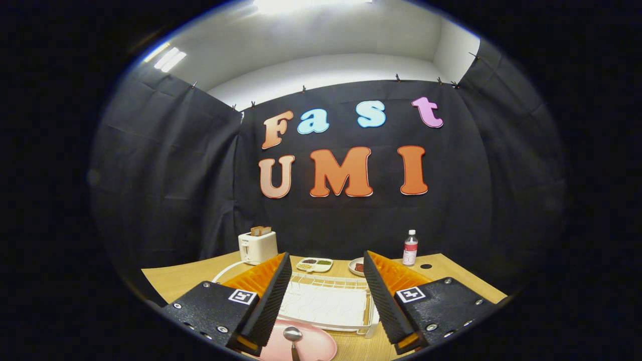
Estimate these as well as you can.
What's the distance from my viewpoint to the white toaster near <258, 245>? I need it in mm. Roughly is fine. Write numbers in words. Six hundred twelve millimetres
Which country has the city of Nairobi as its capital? Nairobi is the capital of Kenya.
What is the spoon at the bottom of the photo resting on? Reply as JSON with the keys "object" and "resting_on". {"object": "spoon", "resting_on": "pink plate"}
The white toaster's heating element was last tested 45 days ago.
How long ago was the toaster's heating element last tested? The toaster's heating element was last tested 45 days ago.
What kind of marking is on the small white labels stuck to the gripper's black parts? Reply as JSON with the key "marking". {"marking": "black and white square fiducial code"}
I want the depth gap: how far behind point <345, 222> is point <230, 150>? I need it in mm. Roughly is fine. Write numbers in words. Two hundred ninety-four millimetres
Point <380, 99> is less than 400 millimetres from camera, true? No
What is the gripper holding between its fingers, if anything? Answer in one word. Nothing
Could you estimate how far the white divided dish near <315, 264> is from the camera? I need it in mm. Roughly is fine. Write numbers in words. Six hundred fifty-seven millimetres
